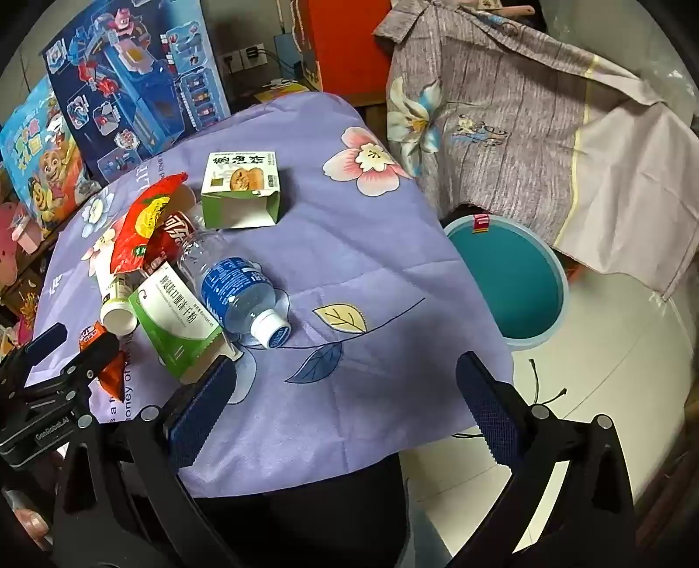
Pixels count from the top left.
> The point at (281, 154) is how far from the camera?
About 43.2 centimetres.
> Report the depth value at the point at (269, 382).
About 23.0 centimetres.
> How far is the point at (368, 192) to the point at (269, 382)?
Straight line: 27.1 centimetres.
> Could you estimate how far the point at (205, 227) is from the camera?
Around 31.4 centimetres.
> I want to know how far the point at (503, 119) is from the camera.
Depth: 46.3 centimetres.
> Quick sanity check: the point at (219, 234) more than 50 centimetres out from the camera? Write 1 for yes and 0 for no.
0
